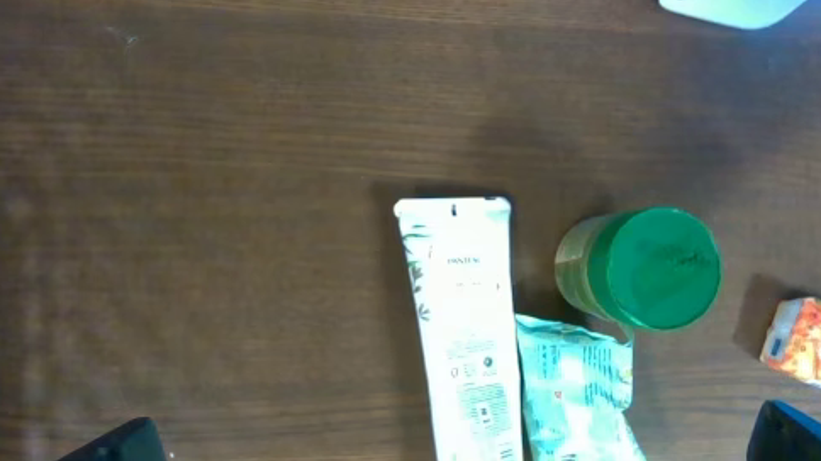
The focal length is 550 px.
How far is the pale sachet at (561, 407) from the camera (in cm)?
33.2
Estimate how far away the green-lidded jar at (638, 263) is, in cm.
29.4
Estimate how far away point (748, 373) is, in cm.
38.8
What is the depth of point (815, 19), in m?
0.401
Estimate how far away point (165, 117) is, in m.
0.340
